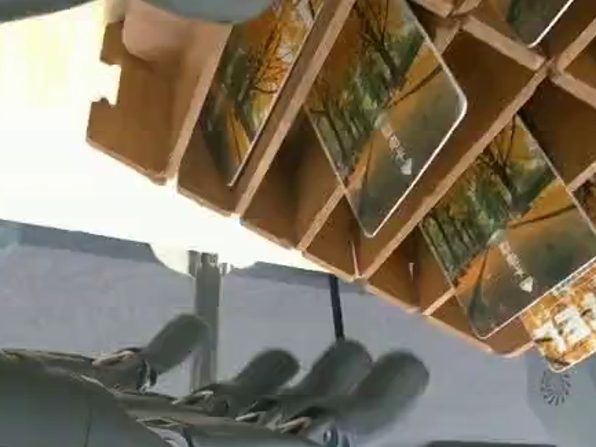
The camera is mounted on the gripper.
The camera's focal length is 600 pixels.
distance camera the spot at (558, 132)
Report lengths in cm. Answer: 17.6 cm
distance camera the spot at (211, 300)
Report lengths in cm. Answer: 146.2 cm
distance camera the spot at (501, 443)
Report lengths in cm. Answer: 349.6 cm
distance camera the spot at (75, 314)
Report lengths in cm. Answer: 187.7 cm
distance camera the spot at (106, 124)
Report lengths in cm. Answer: 22.2 cm
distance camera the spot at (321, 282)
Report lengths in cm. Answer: 185.0 cm
